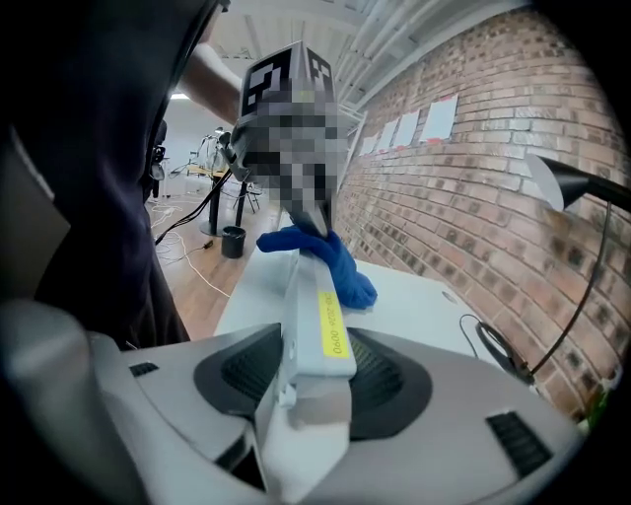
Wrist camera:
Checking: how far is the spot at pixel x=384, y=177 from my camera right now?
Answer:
About 93.9 cm.
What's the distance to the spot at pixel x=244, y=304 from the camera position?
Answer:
About 13.9 cm.
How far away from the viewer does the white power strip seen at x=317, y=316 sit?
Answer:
About 10.2 cm.
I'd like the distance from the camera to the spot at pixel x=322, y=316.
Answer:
About 10.2 cm.
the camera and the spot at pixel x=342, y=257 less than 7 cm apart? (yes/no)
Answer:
No.
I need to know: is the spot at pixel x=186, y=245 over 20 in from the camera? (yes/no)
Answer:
Yes.
